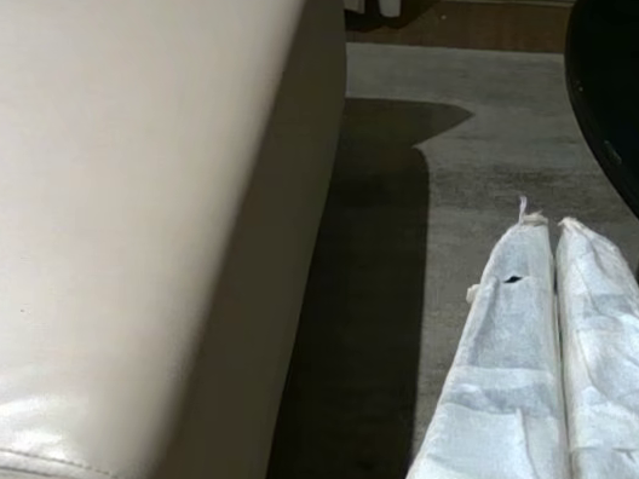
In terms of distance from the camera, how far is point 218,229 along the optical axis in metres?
0.526

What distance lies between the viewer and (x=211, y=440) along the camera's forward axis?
0.497 m

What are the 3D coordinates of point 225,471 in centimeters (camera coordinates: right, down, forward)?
(-6.0, 15.4, 53.1)

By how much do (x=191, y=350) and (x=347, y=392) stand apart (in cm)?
51.2

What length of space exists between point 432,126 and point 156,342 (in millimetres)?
998

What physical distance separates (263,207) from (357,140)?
2.501 ft

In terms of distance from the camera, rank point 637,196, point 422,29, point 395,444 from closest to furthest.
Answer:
1. point 637,196
2. point 395,444
3. point 422,29

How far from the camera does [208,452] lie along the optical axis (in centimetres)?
49.2

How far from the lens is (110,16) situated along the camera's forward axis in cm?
71.1

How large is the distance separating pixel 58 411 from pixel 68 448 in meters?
0.022

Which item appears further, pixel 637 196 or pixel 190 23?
pixel 190 23

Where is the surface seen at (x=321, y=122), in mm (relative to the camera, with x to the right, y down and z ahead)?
(6, -125, 869)

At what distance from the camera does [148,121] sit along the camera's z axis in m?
0.598

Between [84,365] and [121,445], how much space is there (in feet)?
0.172

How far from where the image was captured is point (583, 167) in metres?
1.248

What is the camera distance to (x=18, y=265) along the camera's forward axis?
49.6 cm

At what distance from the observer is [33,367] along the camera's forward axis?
44.0cm

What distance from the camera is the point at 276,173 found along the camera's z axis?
65.6 cm

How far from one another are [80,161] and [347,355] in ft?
1.679

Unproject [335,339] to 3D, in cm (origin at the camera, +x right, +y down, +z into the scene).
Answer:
(2.4, 12.9, 101.9)

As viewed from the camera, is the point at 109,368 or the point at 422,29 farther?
the point at 422,29

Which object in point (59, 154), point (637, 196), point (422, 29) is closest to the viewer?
point (637, 196)

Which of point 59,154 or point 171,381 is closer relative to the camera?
point 171,381
